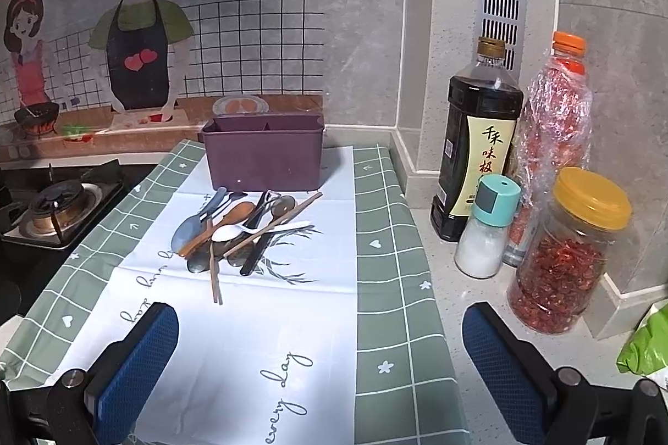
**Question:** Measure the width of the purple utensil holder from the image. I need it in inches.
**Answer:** 7.1 inches

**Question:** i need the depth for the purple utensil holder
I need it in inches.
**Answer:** 19.8 inches

